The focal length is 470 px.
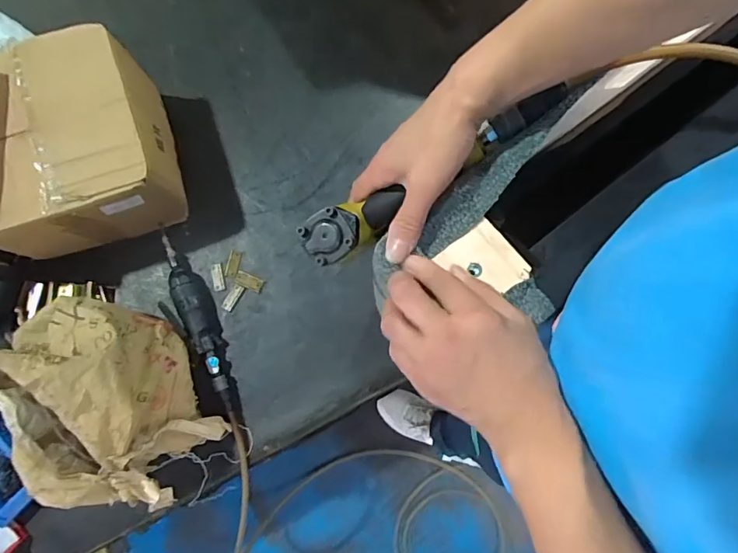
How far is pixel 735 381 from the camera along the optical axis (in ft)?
0.69

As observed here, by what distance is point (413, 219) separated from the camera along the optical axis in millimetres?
359

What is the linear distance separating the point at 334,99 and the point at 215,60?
0.25 metres

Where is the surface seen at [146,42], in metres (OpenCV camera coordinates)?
(-0.440, -0.464, 0.930)

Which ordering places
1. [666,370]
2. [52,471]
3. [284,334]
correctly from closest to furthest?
[666,370], [52,471], [284,334]

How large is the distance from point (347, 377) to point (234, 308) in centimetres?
24.0

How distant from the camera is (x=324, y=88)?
933 mm

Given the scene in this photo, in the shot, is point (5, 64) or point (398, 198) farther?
point (5, 64)

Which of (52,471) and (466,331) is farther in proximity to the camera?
(52,471)

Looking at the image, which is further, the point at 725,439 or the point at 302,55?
the point at 302,55

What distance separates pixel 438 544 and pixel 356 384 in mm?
630

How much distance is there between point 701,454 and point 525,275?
177mm

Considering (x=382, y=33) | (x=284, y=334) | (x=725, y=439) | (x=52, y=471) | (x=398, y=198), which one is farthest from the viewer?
(x=382, y=33)

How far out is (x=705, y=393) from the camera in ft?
0.73

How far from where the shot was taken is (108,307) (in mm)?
747

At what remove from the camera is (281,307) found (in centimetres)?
85.7

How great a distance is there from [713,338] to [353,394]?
66.4 cm

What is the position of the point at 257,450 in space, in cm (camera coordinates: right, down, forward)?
(-19.2, 30.1, 81.2)

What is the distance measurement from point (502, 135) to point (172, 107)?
2.468ft

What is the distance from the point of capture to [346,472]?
4.026 ft

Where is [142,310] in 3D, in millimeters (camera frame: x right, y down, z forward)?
(-410, 62, 853)

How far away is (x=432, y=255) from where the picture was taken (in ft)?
1.25

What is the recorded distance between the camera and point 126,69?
750 millimetres
